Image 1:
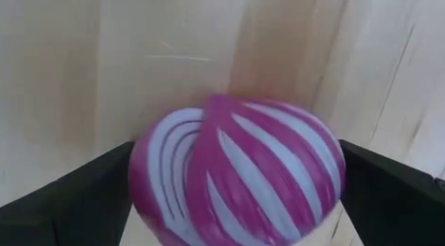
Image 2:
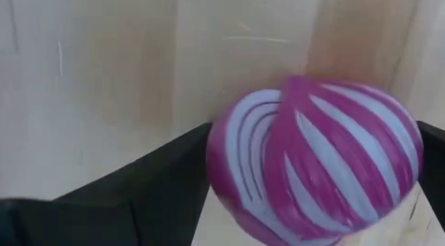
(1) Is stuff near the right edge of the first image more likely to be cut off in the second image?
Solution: yes
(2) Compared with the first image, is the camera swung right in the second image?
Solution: no
